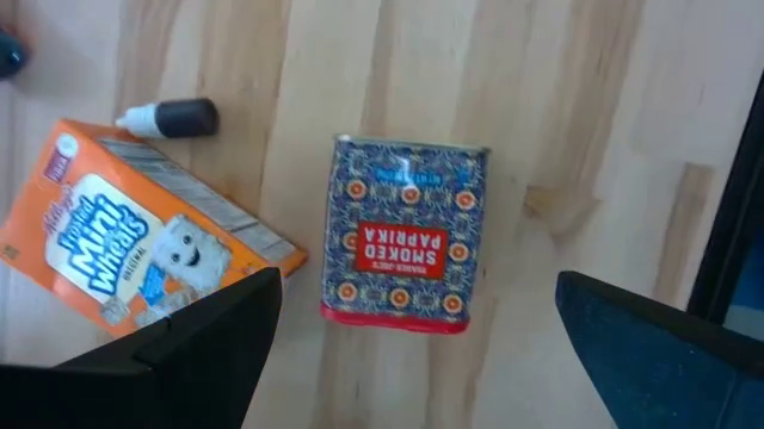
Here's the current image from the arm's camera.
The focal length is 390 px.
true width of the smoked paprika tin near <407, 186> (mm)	63
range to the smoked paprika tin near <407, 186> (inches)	6
